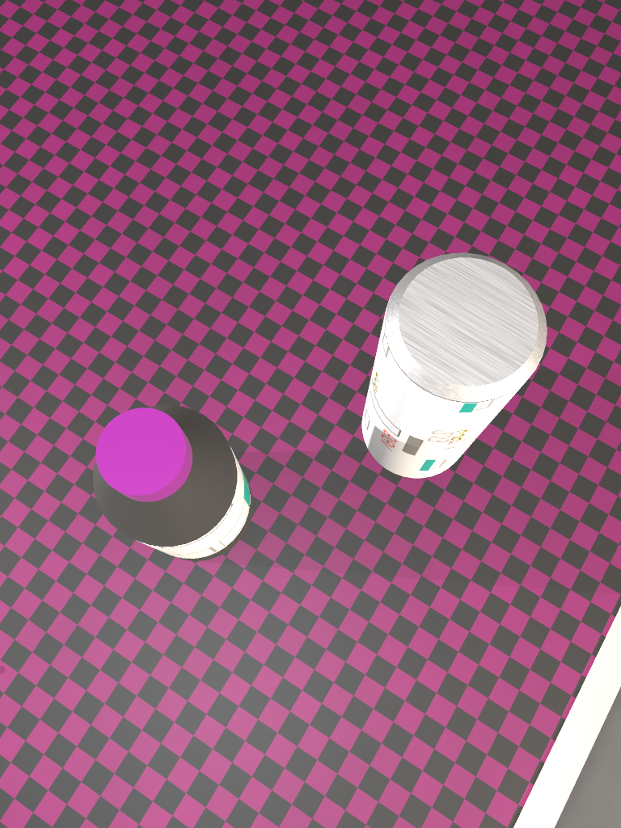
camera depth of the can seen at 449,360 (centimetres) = 22.3
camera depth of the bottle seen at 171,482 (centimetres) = 23.1
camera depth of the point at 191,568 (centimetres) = 33.7
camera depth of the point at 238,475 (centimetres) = 28.5
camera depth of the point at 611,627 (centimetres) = 107.0
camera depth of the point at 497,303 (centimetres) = 22.8
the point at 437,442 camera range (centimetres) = 27.4
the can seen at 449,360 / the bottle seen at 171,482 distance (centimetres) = 9.8
